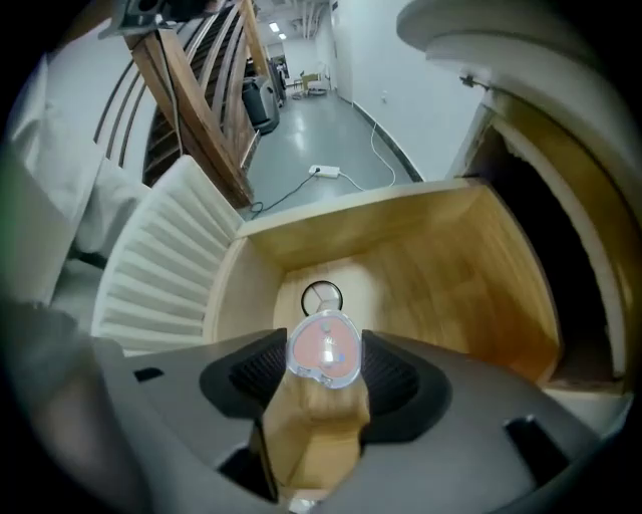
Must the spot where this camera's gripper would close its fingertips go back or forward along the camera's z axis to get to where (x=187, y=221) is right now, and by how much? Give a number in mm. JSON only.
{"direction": "back", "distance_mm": 29}

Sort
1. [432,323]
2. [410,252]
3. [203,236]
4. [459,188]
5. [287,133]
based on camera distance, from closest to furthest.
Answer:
[203,236]
[459,188]
[432,323]
[410,252]
[287,133]

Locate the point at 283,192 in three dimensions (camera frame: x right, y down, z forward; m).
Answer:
(-0.302, -0.466, 1.034)

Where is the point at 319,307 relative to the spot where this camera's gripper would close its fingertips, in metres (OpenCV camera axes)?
(0.000, 0.009, 0.070)

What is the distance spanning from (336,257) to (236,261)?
0.119 m

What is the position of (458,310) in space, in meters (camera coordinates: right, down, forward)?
(0.170, 0.069, 0.150)

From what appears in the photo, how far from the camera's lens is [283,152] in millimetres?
1274

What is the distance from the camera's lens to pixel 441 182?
0.398ft

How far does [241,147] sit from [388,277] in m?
1.594

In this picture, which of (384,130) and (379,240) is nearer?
(379,240)

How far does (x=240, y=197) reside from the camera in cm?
93.2

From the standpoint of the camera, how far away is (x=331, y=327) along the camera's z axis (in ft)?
0.337

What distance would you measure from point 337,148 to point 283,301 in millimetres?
1487

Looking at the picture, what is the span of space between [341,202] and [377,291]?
11.6 centimetres

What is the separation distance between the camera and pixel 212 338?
0.090 m

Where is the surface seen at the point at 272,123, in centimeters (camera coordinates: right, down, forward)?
(-66.2, -166.6, 149.7)

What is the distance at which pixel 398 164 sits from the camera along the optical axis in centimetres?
107.9

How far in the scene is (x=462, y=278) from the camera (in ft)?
0.536

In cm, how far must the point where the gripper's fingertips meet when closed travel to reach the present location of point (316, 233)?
8.3

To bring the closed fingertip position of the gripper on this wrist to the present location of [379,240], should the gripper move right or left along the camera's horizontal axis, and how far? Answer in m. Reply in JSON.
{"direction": "right", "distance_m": 0.075}

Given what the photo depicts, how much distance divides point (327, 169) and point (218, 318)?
1.202 metres

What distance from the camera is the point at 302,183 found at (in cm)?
105.5

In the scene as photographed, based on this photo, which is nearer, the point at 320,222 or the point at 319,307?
the point at 320,222

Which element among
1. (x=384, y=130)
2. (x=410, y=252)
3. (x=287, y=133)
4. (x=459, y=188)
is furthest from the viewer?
(x=287, y=133)

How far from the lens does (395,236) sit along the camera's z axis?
18.1 centimetres

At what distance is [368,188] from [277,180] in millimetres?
701

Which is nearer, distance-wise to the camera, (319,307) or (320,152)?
(319,307)
